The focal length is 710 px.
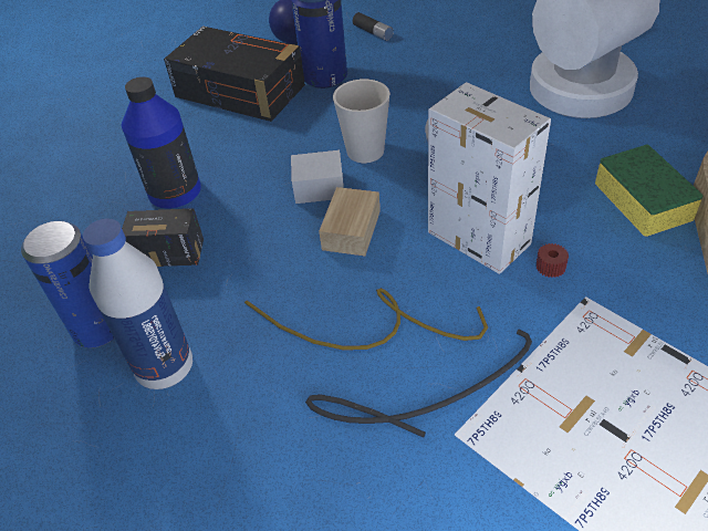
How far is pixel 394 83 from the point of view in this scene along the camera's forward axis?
100.4 cm

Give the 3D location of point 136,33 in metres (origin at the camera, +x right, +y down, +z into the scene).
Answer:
(-0.352, -0.375, 1.152)

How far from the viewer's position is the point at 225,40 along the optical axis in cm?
99.4

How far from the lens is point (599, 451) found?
606mm

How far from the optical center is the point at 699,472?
58.7 cm

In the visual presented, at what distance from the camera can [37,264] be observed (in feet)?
2.054

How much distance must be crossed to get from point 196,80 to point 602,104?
0.536m

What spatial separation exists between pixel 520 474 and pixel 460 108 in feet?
1.095

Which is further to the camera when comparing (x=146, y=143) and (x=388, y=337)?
(x=146, y=143)

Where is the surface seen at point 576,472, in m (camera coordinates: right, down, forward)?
(0.186, 0.173, 0.595)

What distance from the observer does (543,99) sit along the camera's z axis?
930 mm

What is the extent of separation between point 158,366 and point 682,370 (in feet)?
1.581

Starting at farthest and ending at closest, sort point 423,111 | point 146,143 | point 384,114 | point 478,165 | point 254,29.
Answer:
point 254,29 → point 423,111 → point 384,114 → point 146,143 → point 478,165

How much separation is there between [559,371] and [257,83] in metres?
0.529

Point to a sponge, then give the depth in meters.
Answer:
[647,189], 0.765 meters

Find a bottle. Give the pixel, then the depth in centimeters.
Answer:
[159, 146], 79.2 centimeters

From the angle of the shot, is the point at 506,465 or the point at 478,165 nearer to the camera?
the point at 506,465

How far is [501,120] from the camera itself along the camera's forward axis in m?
0.656

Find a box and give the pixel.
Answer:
(236, 72)

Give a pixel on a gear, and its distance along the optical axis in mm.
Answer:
(552,260), 731 mm

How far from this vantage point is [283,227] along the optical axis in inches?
32.33
